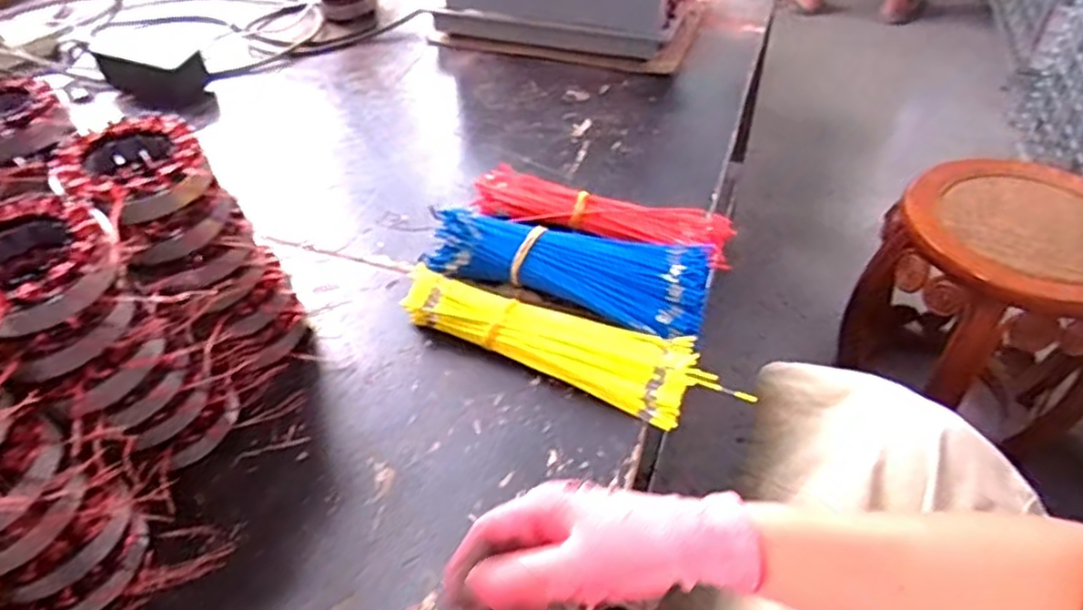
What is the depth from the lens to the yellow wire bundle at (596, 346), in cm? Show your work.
Edges: (420, 263), (738, 398)
True size across the line of sight ≈ 27.4 cm
Apparent size = √((738 - 420)² + (398 - 263)²) = 345 px
Focal length ≈ 710 px
Distance = focal length × true size / apparent size = 710 × 27.4 / 345 = 56.4 cm
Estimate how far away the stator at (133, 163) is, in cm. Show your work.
Edges: (67, 187), (195, 135)
True size across the line of sight ≈ 8.9 cm
Apparent size = √((195 - 67)² + (187 - 135)²) = 138 px
Distance = focal length × true size / apparent size = 710 × 8.9 / 138 = 45.8 cm
